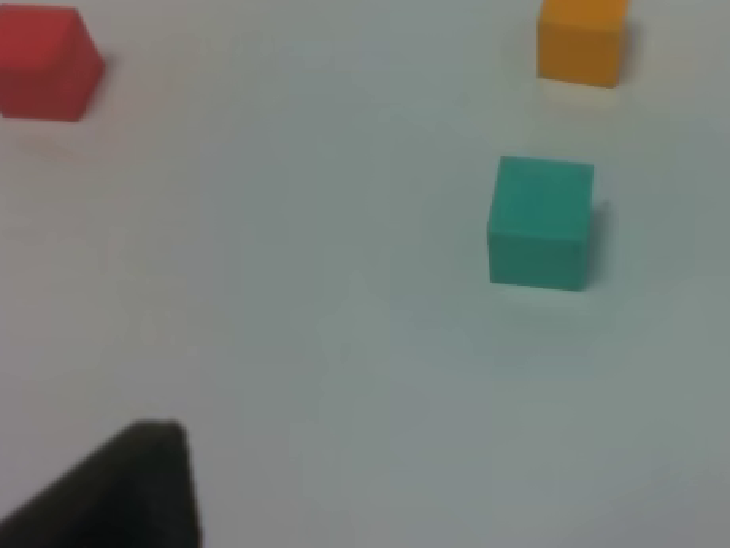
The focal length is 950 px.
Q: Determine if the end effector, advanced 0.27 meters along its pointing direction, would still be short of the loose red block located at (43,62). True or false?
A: true
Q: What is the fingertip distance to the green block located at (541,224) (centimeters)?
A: about 26.9 centimeters
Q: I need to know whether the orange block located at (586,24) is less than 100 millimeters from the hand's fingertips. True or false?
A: false
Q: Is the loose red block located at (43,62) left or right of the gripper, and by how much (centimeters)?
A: left 21.2 centimeters
